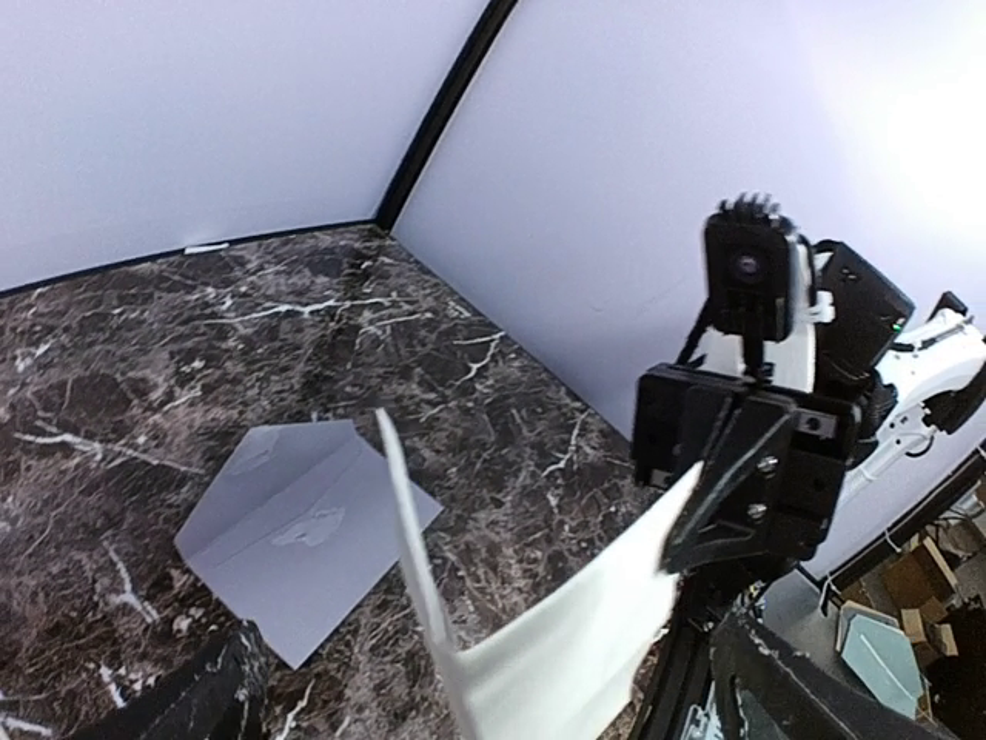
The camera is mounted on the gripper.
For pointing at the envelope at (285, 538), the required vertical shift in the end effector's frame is down.
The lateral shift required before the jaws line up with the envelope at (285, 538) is 15.7 cm left.
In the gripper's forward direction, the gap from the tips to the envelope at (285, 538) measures 23.4 cm.
